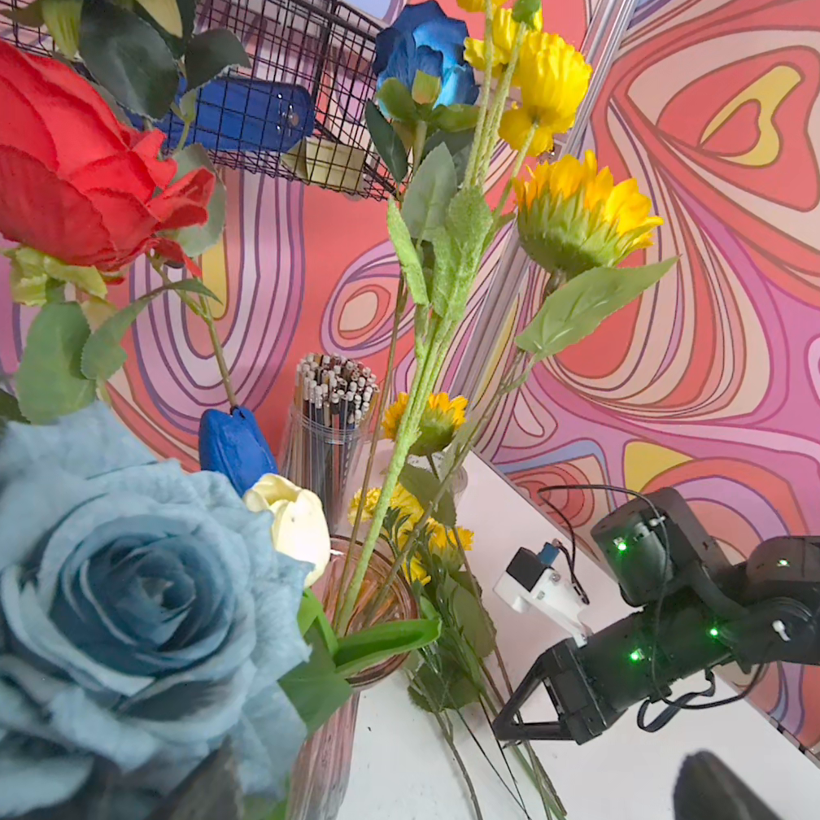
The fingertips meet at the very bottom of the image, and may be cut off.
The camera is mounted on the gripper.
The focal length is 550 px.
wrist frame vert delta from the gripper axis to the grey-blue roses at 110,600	2.3 cm up
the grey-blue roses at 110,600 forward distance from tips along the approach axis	1.7 cm
